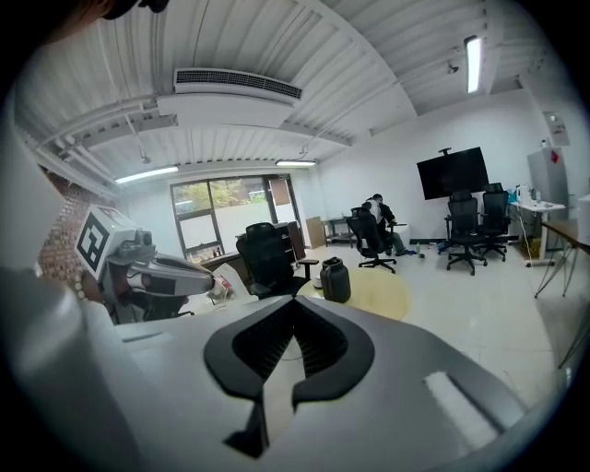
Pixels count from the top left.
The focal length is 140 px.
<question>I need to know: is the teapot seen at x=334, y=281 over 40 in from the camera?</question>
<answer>no</answer>
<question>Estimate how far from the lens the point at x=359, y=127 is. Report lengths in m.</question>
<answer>about 2.668 m</answer>
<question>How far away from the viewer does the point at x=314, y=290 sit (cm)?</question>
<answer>about 76.0 cm</answer>
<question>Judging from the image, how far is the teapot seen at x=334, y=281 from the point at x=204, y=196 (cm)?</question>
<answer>about 378.4 cm</answer>
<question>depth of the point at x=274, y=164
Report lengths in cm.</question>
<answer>about 380.0 cm</answer>
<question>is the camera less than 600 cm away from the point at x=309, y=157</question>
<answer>yes</answer>
